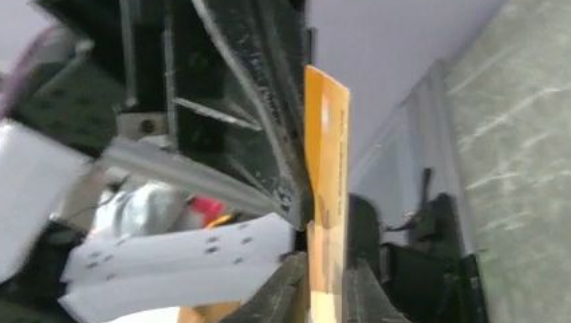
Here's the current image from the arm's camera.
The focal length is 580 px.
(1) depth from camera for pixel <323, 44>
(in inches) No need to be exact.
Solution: approximately 27 inches
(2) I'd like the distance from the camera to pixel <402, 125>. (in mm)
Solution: approximately 717 millimetres
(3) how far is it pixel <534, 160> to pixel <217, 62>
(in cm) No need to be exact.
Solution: approximately 33 centimetres
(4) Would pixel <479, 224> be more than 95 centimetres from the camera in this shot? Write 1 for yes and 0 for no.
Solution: 0
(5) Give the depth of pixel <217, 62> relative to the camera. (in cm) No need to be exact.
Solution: approximately 22 centimetres
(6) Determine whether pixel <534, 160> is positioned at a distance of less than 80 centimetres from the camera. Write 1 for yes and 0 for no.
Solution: 1
